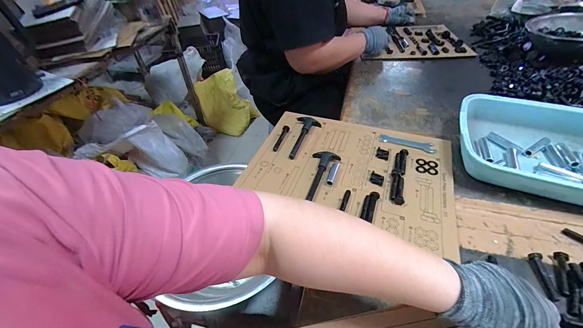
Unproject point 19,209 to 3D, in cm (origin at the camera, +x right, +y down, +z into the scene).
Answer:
(-13.6, 2.3, 12.9)

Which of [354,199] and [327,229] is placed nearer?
[327,229]

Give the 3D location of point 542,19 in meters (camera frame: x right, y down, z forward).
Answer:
(0.760, -0.438, 0.786)

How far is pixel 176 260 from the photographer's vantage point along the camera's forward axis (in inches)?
7.20

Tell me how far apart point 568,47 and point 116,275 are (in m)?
1.099

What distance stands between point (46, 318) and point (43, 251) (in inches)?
1.40

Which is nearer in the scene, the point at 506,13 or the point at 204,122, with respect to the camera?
the point at 506,13

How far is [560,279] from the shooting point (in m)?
0.349

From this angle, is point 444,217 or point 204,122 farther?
point 204,122

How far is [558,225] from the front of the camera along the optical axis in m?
0.411

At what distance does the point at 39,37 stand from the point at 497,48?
1655mm

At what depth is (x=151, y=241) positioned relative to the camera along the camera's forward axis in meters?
0.174

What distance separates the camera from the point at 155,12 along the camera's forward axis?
1.418m

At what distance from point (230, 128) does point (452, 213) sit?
1757mm

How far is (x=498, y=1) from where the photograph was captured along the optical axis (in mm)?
1186

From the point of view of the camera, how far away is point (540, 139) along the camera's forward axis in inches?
21.20

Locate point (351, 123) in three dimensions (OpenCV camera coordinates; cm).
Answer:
(14.5, -9.7, 62.3)

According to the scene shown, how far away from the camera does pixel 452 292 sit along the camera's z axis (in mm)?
224

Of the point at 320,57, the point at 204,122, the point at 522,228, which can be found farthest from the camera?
the point at 204,122

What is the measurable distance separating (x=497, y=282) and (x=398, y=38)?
98.3 cm

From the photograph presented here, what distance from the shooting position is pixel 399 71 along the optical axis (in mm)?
828

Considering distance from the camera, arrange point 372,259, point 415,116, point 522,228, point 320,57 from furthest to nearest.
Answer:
point 320,57 → point 415,116 → point 522,228 → point 372,259

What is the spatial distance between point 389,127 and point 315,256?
0.464 metres
